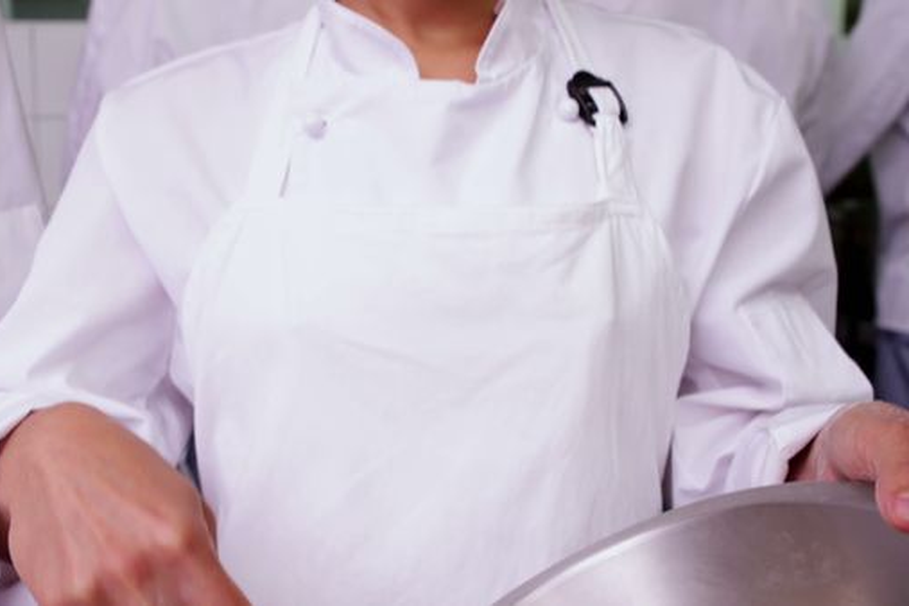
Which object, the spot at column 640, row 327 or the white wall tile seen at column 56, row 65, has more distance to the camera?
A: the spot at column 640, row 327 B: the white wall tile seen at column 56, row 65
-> B: the white wall tile seen at column 56, row 65
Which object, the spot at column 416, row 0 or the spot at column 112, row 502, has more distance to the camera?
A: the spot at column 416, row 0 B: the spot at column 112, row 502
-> A: the spot at column 416, row 0
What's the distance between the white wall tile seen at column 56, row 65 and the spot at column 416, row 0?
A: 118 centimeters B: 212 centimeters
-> A: 118 centimeters
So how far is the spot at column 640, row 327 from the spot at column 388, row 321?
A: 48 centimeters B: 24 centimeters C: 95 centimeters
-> B: 24 centimeters
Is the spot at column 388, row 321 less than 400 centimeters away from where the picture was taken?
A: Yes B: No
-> A: Yes
